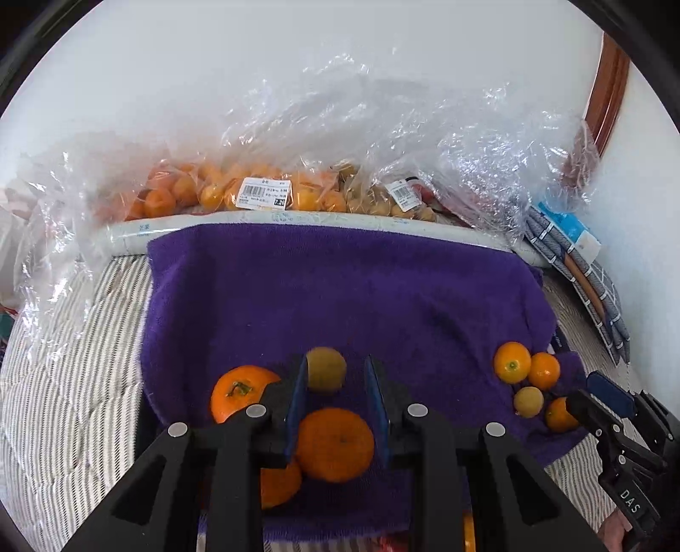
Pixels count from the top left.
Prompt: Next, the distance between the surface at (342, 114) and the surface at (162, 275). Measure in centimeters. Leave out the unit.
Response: 26.1

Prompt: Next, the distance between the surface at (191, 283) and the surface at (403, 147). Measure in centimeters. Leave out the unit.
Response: 26.7

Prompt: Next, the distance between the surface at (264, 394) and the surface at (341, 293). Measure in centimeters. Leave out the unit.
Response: 12.8

